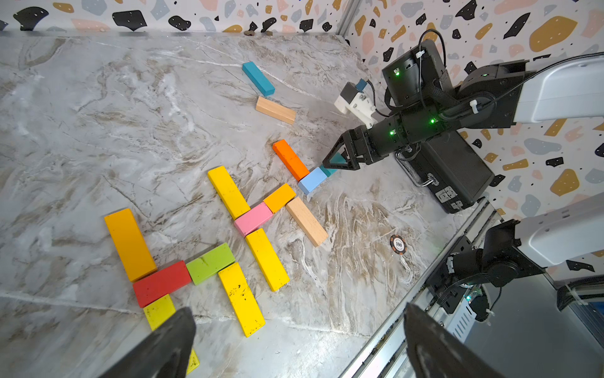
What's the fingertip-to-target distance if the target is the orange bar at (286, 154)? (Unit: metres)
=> Around 0.360 metres
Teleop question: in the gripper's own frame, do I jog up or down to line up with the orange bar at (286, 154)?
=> Down
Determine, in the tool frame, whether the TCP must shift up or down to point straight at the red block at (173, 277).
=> Down
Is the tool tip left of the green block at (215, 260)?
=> Nope
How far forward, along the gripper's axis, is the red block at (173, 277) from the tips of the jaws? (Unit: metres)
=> Around 0.140 metres
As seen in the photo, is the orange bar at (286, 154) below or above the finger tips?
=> Above
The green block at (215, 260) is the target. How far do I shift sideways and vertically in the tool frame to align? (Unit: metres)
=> Left by 0.120 metres and down by 0.126 metres
